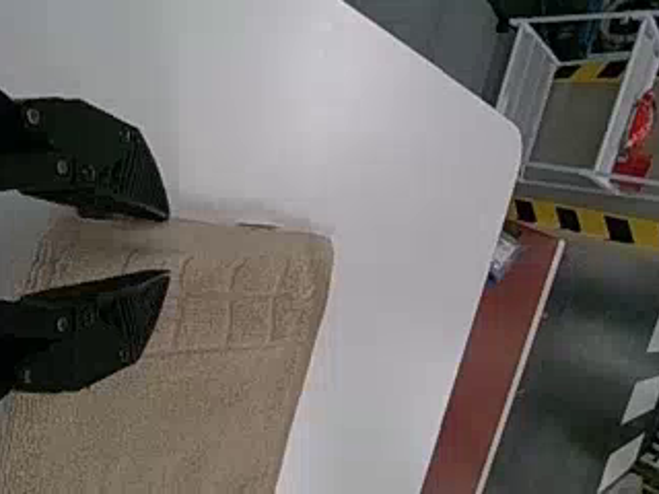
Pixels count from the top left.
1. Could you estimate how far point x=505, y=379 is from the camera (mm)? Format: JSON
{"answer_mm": 2701}
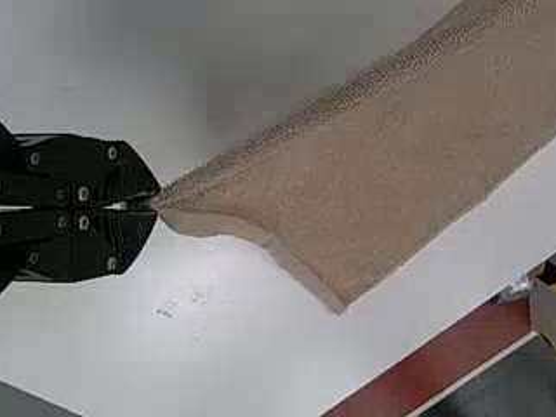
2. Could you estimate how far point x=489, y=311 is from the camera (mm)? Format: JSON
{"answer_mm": 2269}
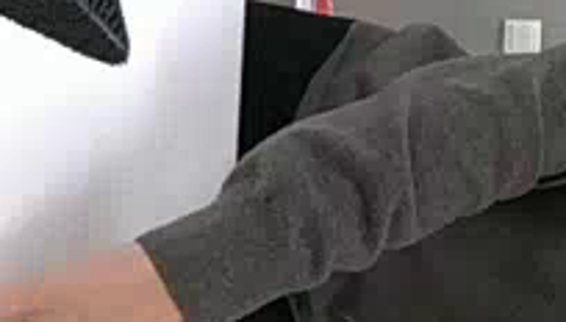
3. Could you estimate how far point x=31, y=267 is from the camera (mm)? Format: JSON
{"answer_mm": 323}
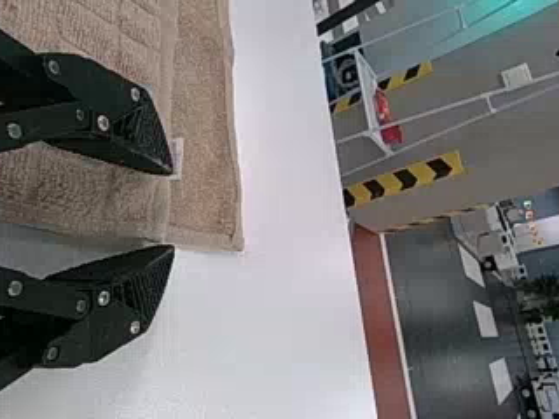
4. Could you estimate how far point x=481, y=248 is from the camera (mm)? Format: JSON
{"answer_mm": 7036}
